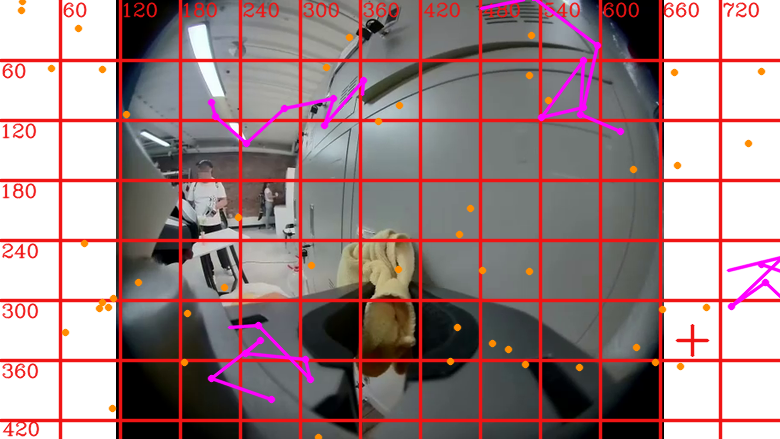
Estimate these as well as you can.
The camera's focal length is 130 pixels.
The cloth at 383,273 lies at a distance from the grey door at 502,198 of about 9.9 cm.
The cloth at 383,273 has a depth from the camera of 10.0 cm.
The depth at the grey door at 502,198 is 6.2 cm.
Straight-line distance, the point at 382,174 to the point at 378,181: 0.9 cm.
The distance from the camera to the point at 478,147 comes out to 6.8 cm.
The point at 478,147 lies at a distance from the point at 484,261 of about 7.3 cm.
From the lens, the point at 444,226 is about 8.9 cm away.
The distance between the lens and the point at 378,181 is 13.7 cm.
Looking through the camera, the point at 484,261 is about 7.0 cm away.
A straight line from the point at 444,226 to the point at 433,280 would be 4.6 cm long.
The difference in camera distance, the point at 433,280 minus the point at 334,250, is -14.2 cm.
